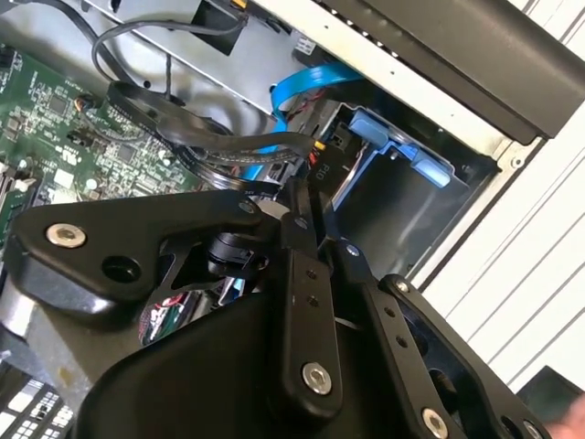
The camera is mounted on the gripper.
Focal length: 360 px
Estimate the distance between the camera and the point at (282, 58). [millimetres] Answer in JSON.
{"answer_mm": 189}
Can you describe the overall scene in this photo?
A black mechanical gripper reaches over an open computer case with a green circuit board, bundled black cables and a bright blue cable inside. A bay with blue plastic parts sits beside the cables. The case rests near a white, grooved surface on the right.
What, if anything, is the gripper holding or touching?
The gripper's tips are near the bundle of cables, but it isn't clear from this view whether they are holding or touching anything.
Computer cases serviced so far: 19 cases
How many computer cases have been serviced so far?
So far, 19 cases have been serviced.
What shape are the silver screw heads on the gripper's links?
The silver screw heads are round.
